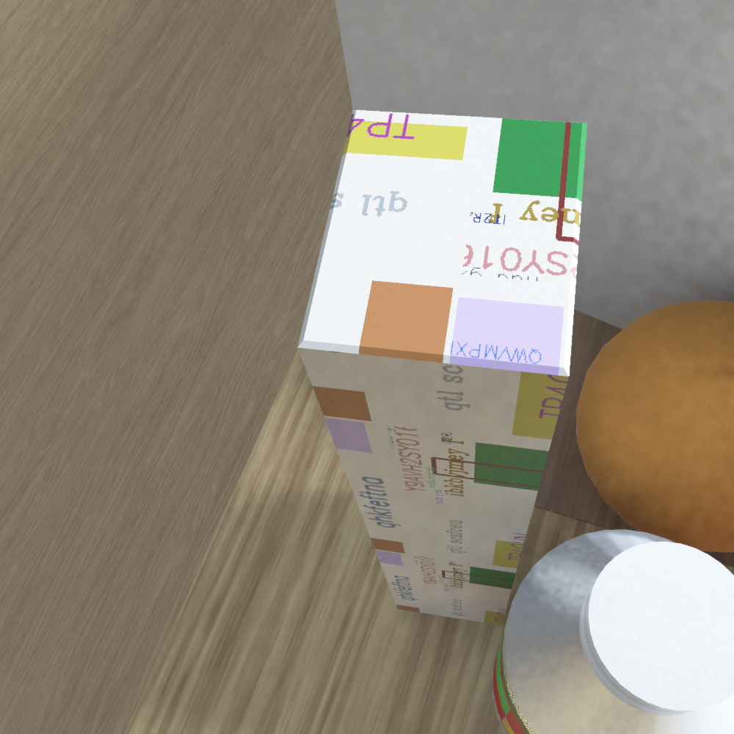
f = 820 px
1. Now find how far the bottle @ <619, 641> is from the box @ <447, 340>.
approximately 7.7cm
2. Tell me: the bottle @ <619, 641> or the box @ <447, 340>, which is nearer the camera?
the box
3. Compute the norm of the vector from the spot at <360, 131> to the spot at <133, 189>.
approximately 119.7cm
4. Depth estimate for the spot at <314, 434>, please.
approximately 31.9cm
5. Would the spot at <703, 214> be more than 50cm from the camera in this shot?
no
